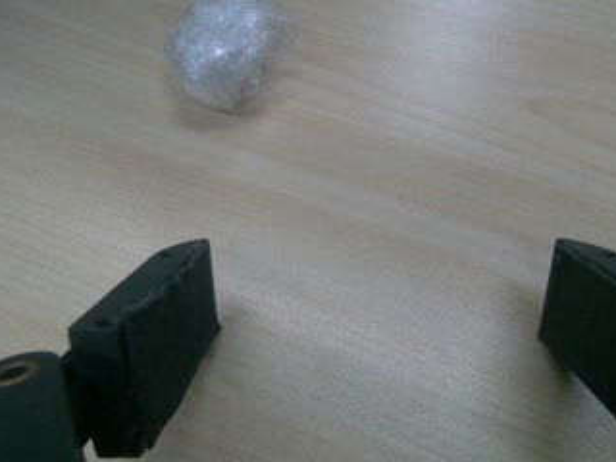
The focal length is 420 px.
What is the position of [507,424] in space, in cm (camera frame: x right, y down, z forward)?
(4.5, 4.4, 9.2)

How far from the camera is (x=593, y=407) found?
0.301 feet

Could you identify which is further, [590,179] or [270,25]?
[270,25]

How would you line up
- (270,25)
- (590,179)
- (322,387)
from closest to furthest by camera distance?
1. (322,387)
2. (590,179)
3. (270,25)

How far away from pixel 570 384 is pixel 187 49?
0.465 feet

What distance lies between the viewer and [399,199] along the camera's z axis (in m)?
0.121

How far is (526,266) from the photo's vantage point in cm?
10.9

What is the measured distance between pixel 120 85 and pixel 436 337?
5.24 inches

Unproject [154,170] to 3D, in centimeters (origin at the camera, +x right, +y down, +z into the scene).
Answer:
(-4.7, -1.9, 13.2)

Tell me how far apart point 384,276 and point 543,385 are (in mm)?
46

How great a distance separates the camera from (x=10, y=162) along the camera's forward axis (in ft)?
0.449

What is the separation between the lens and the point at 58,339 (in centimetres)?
10.9

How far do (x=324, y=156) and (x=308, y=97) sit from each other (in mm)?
26

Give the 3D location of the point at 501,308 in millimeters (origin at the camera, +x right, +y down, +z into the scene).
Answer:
(50, 20, 104)

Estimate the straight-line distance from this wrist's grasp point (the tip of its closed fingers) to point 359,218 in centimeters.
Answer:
1.3

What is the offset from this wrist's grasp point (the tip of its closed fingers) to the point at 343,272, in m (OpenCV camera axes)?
(-0.008, 0.005, 0.000)

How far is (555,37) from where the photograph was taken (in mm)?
150

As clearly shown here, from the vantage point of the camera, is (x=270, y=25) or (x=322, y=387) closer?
(x=322, y=387)

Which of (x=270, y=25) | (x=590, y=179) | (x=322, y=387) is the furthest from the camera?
(x=270, y=25)

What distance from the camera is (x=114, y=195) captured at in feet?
0.422

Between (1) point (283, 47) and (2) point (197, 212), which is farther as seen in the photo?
(1) point (283, 47)

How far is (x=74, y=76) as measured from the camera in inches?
6.08

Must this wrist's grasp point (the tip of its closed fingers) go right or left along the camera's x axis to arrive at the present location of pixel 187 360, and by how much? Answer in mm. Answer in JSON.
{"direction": "left", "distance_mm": 39}

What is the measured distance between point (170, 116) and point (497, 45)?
0.394 feet

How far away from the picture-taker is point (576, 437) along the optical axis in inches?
3.51

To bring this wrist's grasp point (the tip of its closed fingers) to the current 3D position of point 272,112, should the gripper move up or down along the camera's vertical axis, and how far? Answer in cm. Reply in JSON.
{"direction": "up", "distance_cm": 4.6}

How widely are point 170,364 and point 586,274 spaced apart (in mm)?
74
